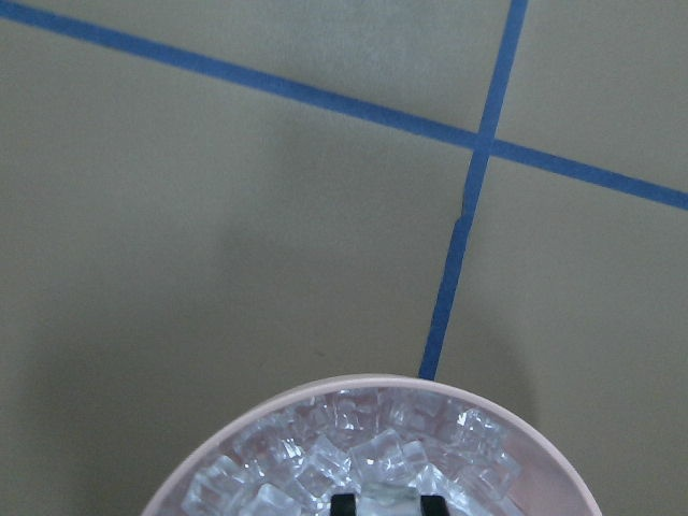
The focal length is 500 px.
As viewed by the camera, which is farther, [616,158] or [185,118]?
[616,158]

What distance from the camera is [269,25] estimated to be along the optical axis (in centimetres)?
27.8

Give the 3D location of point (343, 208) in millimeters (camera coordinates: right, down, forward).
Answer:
(-1, -28, 284)

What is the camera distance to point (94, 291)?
271 millimetres

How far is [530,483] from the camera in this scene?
235 millimetres

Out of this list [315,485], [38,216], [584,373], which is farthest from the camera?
[584,373]

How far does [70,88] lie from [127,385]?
0.539 ft

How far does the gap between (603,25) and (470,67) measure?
0.09 m

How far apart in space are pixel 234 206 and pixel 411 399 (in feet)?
0.46

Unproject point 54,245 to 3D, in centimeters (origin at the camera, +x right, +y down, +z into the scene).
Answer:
(-15.8, -0.6, 26.9)

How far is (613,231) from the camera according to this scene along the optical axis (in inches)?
11.84

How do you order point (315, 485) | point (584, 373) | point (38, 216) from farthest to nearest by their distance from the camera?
1. point (584, 373)
2. point (38, 216)
3. point (315, 485)

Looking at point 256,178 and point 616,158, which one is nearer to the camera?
point 256,178

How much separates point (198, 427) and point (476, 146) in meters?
0.23

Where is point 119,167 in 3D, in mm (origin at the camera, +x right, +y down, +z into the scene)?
(-123, -49, 271)

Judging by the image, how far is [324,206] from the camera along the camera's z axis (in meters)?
0.28

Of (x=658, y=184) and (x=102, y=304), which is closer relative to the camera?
(x=102, y=304)

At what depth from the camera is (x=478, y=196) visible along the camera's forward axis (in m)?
0.29

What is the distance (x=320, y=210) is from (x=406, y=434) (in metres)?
0.13

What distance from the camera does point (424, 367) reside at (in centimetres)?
29.0

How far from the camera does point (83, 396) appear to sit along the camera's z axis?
0.27 meters

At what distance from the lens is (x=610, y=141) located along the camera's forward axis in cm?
30.0
